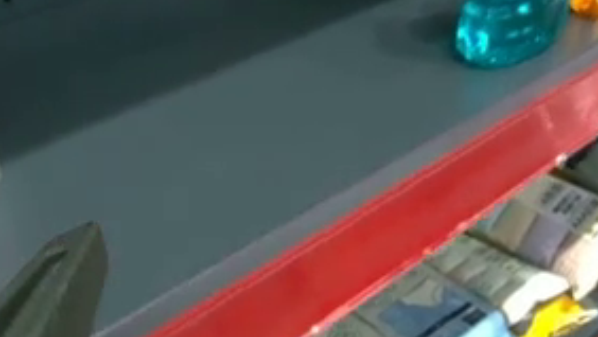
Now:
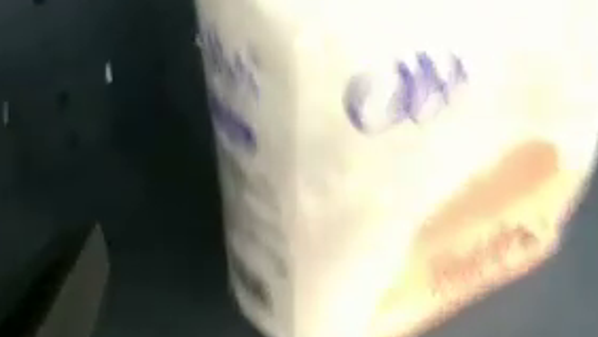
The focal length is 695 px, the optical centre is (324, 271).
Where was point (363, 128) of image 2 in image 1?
out of view
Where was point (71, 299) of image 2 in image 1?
on the gripper
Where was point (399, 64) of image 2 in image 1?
out of view
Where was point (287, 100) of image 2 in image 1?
out of view
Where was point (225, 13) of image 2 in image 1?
out of view
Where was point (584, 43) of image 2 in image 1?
out of view
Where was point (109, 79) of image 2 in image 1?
out of view
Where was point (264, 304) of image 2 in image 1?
out of view
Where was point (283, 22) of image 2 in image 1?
out of view
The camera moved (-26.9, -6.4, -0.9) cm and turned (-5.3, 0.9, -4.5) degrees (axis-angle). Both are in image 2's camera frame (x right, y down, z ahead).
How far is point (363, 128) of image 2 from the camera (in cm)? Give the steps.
Match in image 1: out of view, so can't triangulate
Estimated depth ≈ 19.1 cm
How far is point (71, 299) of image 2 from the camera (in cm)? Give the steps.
Match in image 1: it moves with the camera, so can't triangulate
Estimated depth ≈ 10.6 cm
